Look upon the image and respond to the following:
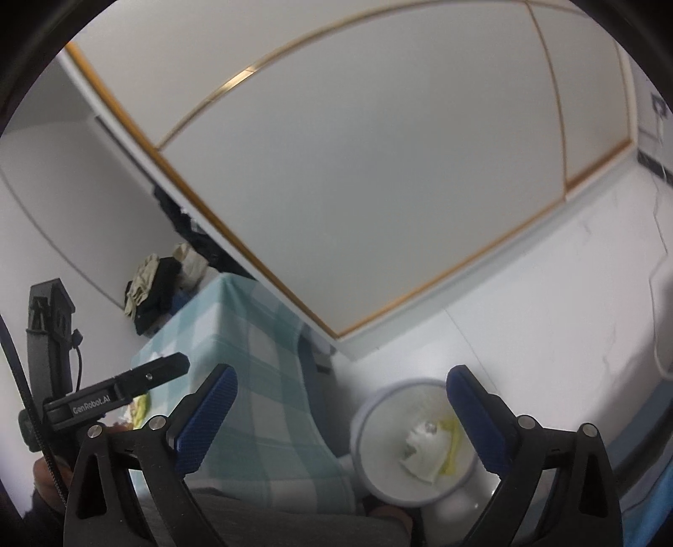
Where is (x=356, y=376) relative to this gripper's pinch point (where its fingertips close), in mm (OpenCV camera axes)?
(36, 202, 573)

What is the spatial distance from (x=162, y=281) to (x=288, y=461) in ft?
4.64

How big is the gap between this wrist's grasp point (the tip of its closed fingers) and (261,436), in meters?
0.28

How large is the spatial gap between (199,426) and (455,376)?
0.325 ft

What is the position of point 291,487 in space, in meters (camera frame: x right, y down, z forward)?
(-0.069, 0.262, 0.270)

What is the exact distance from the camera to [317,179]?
37.7 centimetres

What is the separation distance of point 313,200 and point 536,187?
0.55m

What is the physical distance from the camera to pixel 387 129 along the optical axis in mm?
344

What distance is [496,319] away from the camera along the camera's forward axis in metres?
0.58

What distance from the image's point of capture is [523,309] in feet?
1.82

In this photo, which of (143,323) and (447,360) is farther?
(143,323)

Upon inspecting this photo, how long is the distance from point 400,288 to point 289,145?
0.39 meters

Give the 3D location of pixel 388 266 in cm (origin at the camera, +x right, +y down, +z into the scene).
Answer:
(9.4, -5.2, 53.7)

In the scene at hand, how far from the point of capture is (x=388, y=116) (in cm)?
32.9

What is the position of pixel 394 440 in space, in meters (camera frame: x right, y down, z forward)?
(0.105, 0.303, 0.461)

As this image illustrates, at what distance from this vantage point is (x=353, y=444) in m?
0.36

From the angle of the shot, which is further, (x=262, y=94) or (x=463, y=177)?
(x=463, y=177)

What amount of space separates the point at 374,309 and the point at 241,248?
13.27 inches

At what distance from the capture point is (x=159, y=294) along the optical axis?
3.965ft

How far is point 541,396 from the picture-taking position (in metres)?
0.42

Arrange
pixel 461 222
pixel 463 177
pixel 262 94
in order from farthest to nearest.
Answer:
1. pixel 461 222
2. pixel 463 177
3. pixel 262 94

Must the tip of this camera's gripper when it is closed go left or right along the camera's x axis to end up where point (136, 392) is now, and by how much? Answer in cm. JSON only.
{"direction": "left", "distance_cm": 13.4}

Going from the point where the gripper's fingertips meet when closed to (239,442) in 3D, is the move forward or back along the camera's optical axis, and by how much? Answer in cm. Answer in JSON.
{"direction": "forward", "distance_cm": 14.7}

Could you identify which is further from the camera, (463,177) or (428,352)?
(428,352)

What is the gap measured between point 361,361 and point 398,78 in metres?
0.68

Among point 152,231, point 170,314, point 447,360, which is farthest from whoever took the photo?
point 152,231

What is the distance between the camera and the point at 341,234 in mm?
456
